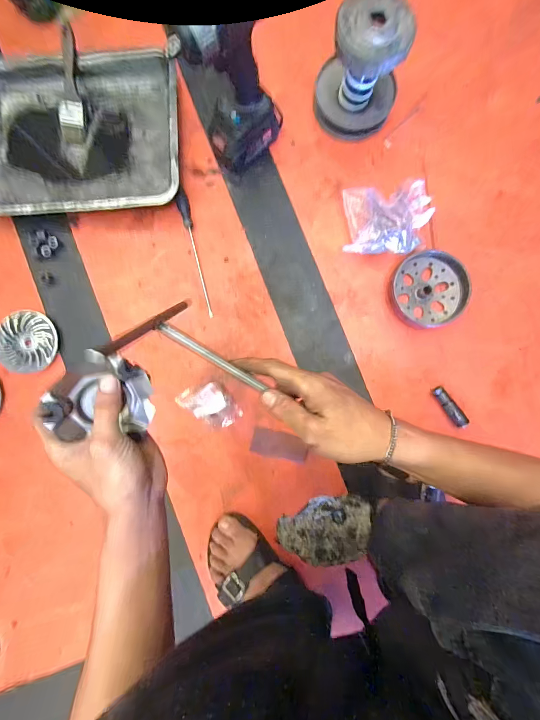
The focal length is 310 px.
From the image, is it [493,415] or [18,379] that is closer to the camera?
[493,415]

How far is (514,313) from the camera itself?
1.851 ft

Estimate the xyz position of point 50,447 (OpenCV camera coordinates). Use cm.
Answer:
(-18.5, 7.4, 25.8)

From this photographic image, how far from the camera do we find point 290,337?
0.564 metres

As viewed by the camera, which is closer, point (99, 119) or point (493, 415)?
point (493, 415)

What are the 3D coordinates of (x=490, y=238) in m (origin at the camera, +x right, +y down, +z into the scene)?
(0.414, -0.228, 0.573)

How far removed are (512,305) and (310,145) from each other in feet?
1.596

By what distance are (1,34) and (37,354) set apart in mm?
671

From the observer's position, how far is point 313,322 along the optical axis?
56.1 centimetres

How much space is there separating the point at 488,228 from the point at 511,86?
298 millimetres

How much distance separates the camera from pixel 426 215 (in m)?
0.498

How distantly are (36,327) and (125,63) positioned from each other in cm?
53.4

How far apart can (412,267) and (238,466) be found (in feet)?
1.587

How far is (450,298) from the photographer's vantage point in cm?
56.0

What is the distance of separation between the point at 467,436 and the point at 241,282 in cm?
49.0

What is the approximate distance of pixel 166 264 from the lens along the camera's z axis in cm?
58.7

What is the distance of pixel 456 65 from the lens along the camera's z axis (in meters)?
0.598

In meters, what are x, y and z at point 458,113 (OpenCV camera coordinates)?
(0.366, -0.478, 0.593)

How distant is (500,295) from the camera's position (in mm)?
563

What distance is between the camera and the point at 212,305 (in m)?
0.575
